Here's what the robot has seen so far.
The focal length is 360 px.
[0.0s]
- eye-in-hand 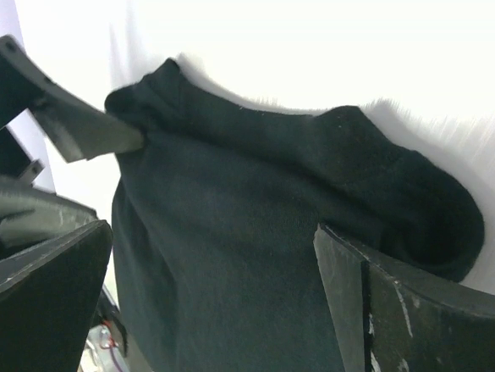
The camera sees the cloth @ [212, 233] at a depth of 22cm.
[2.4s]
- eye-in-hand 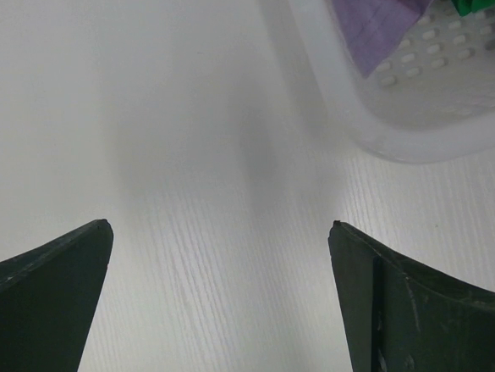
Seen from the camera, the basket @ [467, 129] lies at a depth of 15cm.
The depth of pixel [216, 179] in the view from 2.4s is 26cm.
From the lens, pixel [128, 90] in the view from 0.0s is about 27cm away.
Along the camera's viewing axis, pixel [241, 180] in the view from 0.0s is 19cm out.
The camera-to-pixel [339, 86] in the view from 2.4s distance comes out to 15cm.
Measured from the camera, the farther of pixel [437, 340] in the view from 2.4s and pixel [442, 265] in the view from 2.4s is pixel [442, 265] in the view from 2.4s.
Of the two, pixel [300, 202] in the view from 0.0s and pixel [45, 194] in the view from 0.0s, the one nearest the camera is pixel [300, 202] in the view from 0.0s.
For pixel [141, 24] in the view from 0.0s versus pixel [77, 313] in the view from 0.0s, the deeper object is pixel [141, 24] in the view from 0.0s.
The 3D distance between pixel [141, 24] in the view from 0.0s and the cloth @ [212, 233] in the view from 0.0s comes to 15cm.
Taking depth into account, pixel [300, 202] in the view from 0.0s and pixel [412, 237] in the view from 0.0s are 5cm apart.
